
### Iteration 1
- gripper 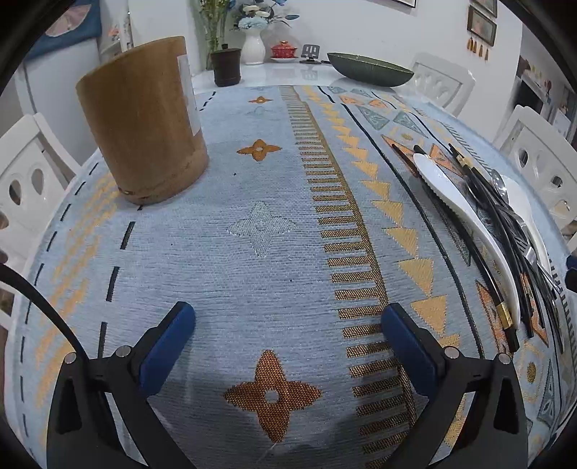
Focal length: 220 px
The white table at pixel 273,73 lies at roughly 537mm from the camera.

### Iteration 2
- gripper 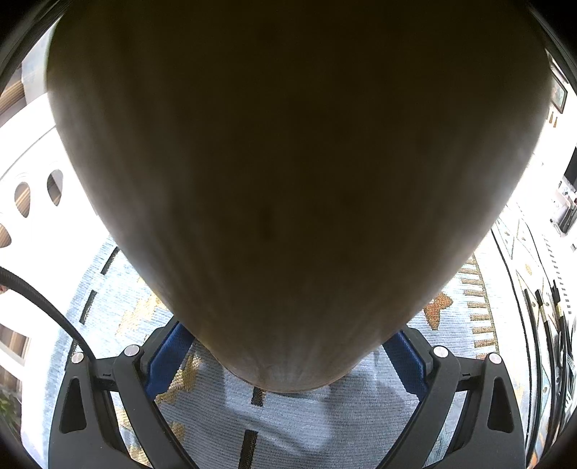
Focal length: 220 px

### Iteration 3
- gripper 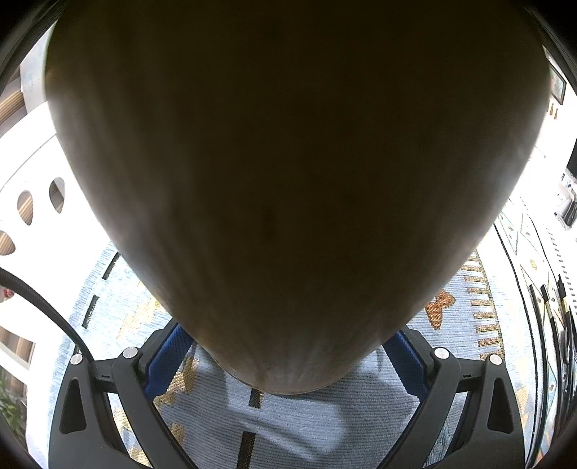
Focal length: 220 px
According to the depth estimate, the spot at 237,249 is 47mm from the camera.

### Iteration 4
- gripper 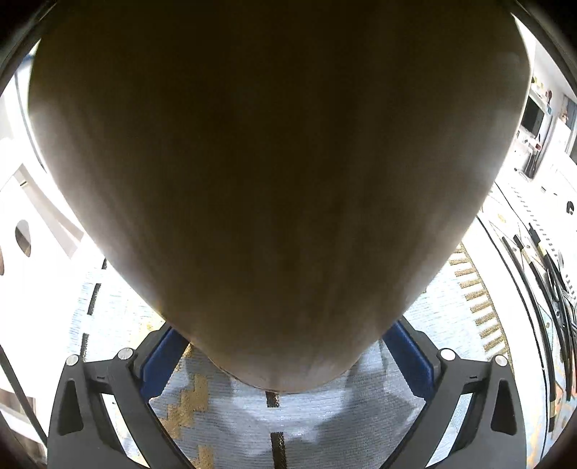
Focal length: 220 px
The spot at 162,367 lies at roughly 70mm from the camera.
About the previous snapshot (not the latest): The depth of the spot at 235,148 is 35mm.
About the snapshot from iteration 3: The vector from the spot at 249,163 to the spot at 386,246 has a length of 32mm.
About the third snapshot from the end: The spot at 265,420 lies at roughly 85mm from the camera.
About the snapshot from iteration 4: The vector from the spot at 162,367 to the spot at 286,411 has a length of 63mm.
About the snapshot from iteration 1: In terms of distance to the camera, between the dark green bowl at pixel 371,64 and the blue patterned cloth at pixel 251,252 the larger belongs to the dark green bowl.
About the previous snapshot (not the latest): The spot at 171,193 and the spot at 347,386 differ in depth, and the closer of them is the spot at 171,193.
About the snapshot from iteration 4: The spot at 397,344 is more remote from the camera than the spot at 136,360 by 22mm.
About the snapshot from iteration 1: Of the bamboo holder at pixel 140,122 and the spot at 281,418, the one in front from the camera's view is the spot at 281,418.
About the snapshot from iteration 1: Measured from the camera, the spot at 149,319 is 110mm away.
